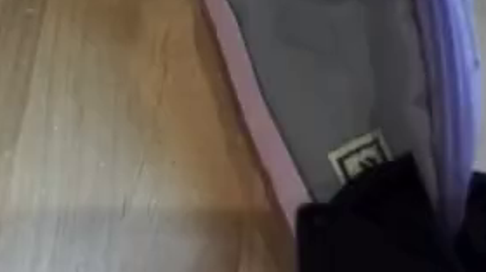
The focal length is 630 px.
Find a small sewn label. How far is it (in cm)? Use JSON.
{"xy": [365, 151], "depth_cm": 19.7}
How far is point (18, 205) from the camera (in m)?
0.24
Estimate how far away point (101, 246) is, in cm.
24.4
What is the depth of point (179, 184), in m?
0.25
